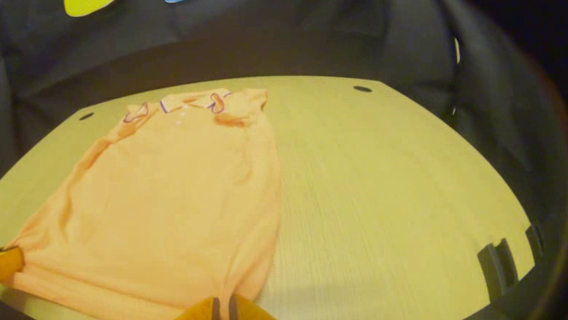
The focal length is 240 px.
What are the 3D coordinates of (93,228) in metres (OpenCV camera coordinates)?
(-0.206, 0.078, 0.182)

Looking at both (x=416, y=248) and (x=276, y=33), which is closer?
(x=416, y=248)

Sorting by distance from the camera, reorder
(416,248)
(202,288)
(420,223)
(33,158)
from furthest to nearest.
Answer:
(33,158)
(420,223)
(416,248)
(202,288)

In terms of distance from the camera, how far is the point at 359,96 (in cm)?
56.9

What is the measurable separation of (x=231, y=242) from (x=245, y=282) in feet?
0.15

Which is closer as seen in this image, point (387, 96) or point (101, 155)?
point (101, 155)

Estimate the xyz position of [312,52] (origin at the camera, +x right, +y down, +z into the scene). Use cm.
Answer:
(11.2, -39.0, 67.1)

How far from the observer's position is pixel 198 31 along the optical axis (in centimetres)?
57.2

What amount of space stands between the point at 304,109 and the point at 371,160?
202 mm

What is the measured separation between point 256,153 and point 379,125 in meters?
0.26

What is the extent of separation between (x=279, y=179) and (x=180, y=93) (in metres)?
0.49

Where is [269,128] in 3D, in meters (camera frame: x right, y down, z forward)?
(-0.023, -0.058, 0.379)

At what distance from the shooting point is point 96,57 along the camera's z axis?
1.726ft

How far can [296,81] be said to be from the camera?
0.66m

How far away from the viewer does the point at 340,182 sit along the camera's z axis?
0.907 feet

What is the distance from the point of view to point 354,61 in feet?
2.30

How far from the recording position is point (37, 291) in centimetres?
9.0

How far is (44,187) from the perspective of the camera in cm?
23.9

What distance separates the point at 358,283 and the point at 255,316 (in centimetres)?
10.7

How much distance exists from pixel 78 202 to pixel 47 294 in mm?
149

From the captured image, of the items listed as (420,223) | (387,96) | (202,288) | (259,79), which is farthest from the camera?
(259,79)

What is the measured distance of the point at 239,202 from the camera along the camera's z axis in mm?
239

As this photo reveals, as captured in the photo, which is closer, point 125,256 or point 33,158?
point 125,256
